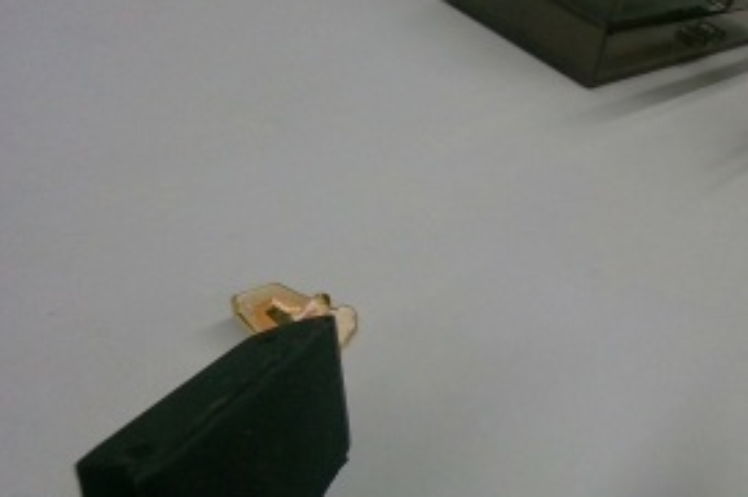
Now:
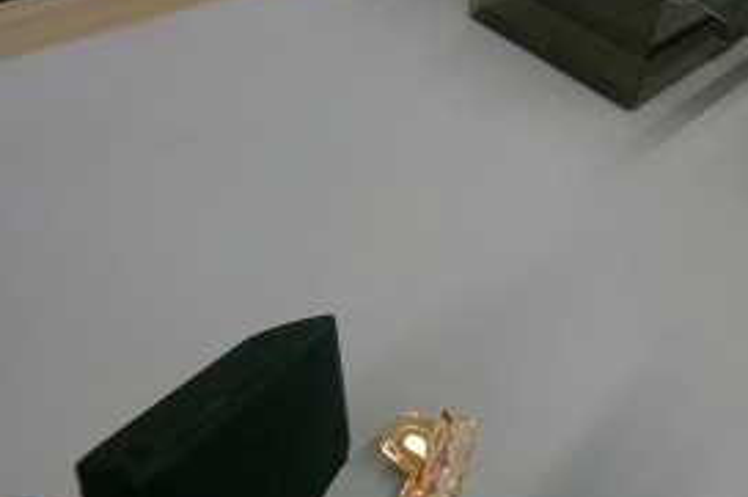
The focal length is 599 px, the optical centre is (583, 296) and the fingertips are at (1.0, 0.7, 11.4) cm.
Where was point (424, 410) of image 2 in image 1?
[297, 286]
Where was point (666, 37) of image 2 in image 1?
[629, 19]
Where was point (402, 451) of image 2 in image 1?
[260, 319]
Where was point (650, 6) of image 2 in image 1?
out of view
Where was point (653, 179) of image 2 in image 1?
[605, 145]
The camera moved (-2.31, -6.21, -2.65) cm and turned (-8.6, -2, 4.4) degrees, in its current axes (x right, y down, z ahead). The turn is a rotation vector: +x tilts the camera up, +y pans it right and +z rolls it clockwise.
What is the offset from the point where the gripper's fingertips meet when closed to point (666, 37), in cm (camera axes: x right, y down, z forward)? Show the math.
Match in image 1: (629, 19)
Lens distortion: small
Corrected for the turn = (629, 19) rotated by (8.6, 2, -4.4) degrees = (628, -104)
Disparity in y = -104 - 37 = -141 px
Pixels from centre = -104 - 296 = -400 px
Depth = (focal length * move down - pixels from centre * move ahead) / disparity = (599 * (-6.21) - (-400) * (-2.65)) / (-141) = (-3719.79 - 1060) / (-141) = -4779.79 / (-141) = 33.9 cm
Right of the camera ~ 4.8 cm
Down from the camera ~ -14.8 cm
From the fingertips = (right, down, depth) - fingertips = (4.8, -14.8, 33.9) - (1.0, 0.7, 11.4) = (3.8, -15.5, 22.5) cm
Between the fingers? no
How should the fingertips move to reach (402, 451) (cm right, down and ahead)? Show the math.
Match in image 1: (260, 319)
Lens distortion: small
Corrected for the turn = (260, 319) rotated by (8.6, 2, -4.4) degrees = (285, 253)
Disparity in y = 253 - 451 = -198 px
Pixels from centre = 253 - 296 = -43 px
Depth = (focal length * move down - pixels from centre * move ahead) / disparity = (599 * (-6.21) - (-43) * (-2.65)) / (-198) = (-3719.79 - 113.95) / (-198) = -3833.74 / (-198) = 19.4 cm
Right of the camera = (x - centre x) * depth / focal length = (402 - 583) * 19.4 / 599 = -5.9 cm
Down from the camera = (y - centre y) * depth / focal length = (451 - 296) * 19.4 / 599 = 5.0 cm
From the fingertips = (right, down, depth) - fingertips = (-5.9, 5.0, 19.4) - (1.0, 0.7, 11.4) = (-6.9, 4.3, 8.0) cm
Between the fingers? no
